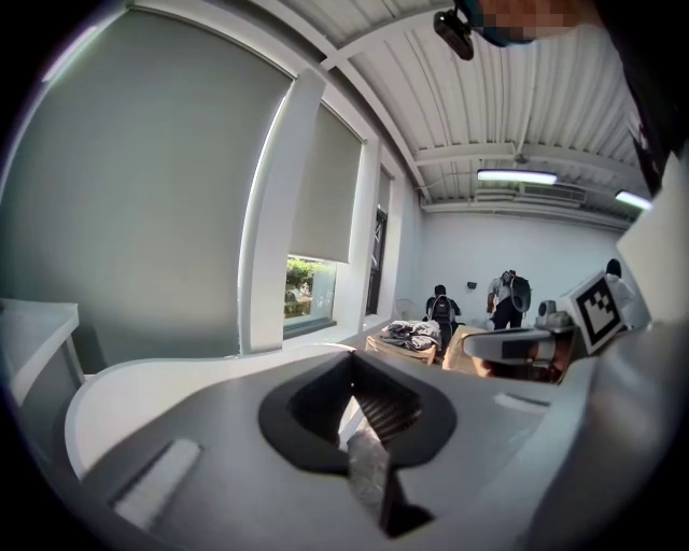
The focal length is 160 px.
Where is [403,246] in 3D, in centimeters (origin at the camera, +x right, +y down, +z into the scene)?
(81.9, -41.6, 230.0)

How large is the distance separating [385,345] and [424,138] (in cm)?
248.7

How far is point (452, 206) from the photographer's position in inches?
102.30

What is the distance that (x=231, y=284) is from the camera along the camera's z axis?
803 millimetres

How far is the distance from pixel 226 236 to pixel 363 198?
127.9 cm

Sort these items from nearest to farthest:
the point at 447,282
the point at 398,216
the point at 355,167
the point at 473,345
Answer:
the point at 473,345
the point at 355,167
the point at 398,216
the point at 447,282

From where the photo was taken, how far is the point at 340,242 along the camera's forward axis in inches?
58.54

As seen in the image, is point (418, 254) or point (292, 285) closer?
point (292, 285)

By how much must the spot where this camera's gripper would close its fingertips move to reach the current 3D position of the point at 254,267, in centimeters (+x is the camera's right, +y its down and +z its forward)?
(-47.4, -9.2, 63.4)

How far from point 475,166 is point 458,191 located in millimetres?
830

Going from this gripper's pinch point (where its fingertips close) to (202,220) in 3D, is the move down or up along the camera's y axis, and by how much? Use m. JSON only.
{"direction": "up", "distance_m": 0.332}

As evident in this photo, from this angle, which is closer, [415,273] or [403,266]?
[403,266]

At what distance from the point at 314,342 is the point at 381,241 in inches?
66.29

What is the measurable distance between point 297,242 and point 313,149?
0.779m

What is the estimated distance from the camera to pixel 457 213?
2891mm

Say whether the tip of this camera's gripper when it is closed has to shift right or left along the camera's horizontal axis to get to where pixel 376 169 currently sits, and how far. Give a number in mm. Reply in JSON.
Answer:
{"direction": "right", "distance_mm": 288}

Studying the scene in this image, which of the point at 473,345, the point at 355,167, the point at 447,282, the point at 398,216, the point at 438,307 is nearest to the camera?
the point at 473,345

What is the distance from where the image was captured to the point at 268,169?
0.742m

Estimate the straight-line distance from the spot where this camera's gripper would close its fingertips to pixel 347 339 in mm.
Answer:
1370

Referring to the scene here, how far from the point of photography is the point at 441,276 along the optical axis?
3.059 metres

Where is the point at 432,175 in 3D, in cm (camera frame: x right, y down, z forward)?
(148.1, -174.3, 238.9)

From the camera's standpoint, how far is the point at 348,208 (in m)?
1.516

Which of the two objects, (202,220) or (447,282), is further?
(447,282)

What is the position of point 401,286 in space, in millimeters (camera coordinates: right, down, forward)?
(809, 179, 2383)

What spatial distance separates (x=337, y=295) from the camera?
5.557ft

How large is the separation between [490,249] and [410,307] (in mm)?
1962

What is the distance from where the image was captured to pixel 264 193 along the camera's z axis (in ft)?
2.408
